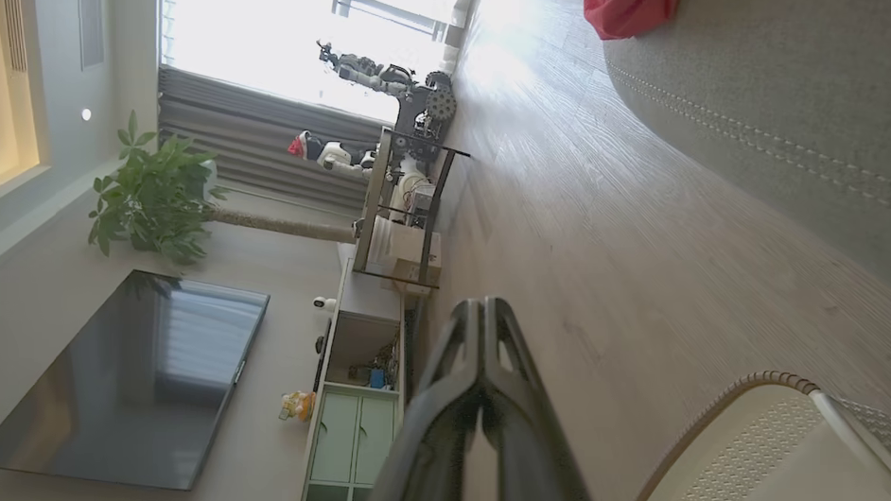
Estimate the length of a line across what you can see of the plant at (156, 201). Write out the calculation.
Real size ~ 89.2 cm
Edges: (134, 248), (187, 138)
Apparent size = sqrt((187 - 134)**2 + (248 - 138)**2) = 122 px
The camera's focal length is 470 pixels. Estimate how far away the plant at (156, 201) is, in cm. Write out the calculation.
Distance from the camera = focal length * real size / apparent size = 470 * 89.2 / 122 = 343.6 cm
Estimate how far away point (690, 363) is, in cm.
67.7
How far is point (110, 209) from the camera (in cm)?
315.9
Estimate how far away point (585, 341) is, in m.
0.97
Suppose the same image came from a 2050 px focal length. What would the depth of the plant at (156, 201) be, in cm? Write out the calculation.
Distance from the camera = focal length * real size / apparent size = 2050 * 89.2 / 122 = 1498.9 cm
